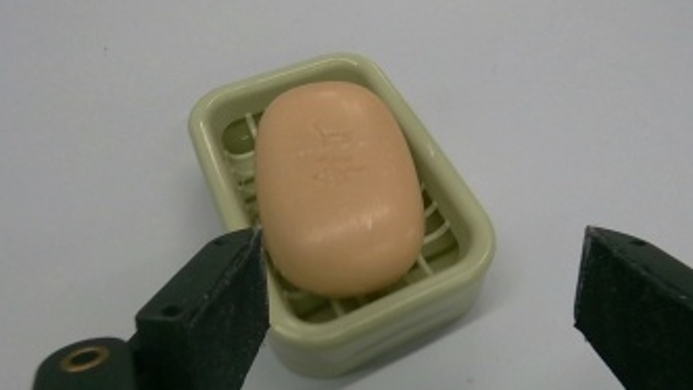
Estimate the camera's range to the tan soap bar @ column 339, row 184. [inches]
6.0 in
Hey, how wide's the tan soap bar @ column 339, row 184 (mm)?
55 mm
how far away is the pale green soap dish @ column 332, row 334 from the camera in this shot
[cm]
13.7 cm
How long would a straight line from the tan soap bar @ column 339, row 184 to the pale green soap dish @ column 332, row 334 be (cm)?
4.9 cm
